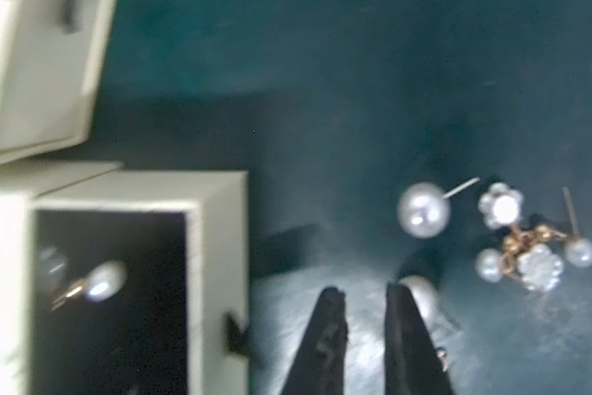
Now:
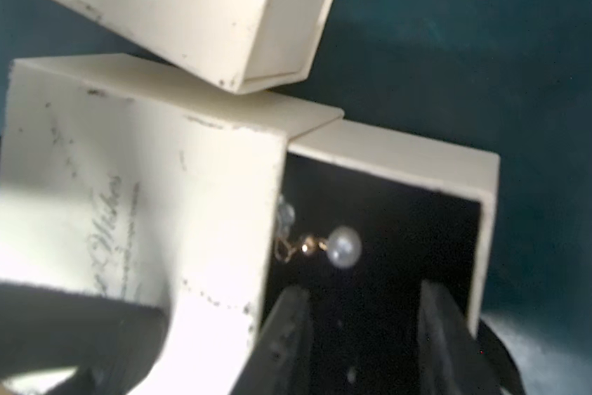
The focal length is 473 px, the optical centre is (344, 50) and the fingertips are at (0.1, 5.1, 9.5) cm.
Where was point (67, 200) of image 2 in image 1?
out of view
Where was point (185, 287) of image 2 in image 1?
out of view
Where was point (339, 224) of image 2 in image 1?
[101, 262]
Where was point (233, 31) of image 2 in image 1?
out of view
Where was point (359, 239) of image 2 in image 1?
[124, 270]
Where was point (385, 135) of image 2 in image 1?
[148, 176]
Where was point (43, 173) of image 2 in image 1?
out of view
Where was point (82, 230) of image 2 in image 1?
out of view
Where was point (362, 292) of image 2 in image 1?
[132, 317]
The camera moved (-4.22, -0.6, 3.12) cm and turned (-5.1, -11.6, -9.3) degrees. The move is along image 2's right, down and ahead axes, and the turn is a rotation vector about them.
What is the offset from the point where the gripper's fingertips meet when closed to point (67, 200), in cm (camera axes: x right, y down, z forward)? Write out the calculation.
Match in image 1: out of view, so can't triangulate
Depth ~ 11.7 cm
Right of the camera ~ -6.9 cm
Down from the camera ~ 3.5 cm
Offset = (right, down, depth) - fingertips = (-6.9, 3.5, 11.7) - (0.1, 5.1, 9.5) = (-7.0, -1.6, 2.2) cm
Is that point where the fingertips would close? no
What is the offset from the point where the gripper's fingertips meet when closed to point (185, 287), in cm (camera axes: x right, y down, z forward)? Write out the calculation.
Match in image 1: out of view, so can't triangulate
Depth ~ 10.6 cm
Right of the camera ~ -3.6 cm
Down from the camera ~ 5.0 cm
Offset = (right, down, depth) - fingertips = (-3.6, 5.0, 10.6) - (0.1, 5.1, 9.5) = (-3.7, -0.1, 1.1) cm
Is that point where the fingertips would close? maybe
